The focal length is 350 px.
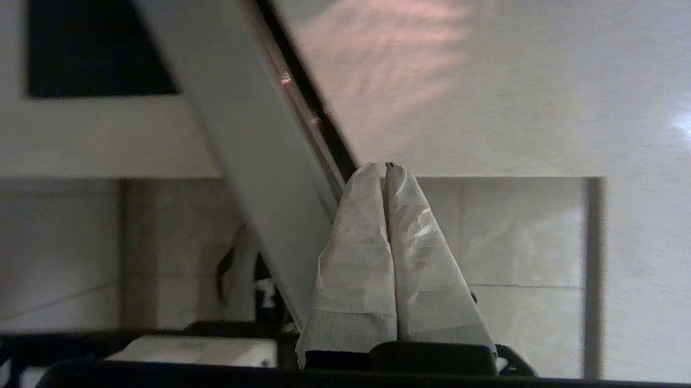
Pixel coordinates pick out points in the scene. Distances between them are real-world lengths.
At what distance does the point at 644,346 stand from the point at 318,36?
1.611 ft

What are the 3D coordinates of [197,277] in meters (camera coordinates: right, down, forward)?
(-0.514, 0.286, 1.195)

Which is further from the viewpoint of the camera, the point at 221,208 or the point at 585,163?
the point at 221,208

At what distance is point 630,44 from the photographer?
354 mm

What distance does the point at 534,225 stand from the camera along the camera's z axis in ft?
3.66

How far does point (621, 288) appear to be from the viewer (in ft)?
1.21

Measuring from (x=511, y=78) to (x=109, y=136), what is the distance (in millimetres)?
469

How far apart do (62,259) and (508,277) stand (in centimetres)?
135.3

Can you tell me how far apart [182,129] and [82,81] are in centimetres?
14.4

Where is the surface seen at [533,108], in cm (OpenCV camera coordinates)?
(19.9, -9.3, 36.9)

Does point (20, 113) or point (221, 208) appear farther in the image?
point (221, 208)

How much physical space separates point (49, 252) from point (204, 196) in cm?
43.2

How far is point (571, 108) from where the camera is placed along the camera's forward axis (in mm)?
364

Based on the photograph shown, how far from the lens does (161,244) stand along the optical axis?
1.20 metres

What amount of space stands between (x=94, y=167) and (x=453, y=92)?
1.430 feet

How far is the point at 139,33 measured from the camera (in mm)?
403

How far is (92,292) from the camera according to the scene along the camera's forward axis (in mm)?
1075

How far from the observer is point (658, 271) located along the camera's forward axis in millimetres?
363

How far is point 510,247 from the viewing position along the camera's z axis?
112.2 centimetres

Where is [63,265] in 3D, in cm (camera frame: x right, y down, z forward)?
(-81.0, 20.3, 98.6)
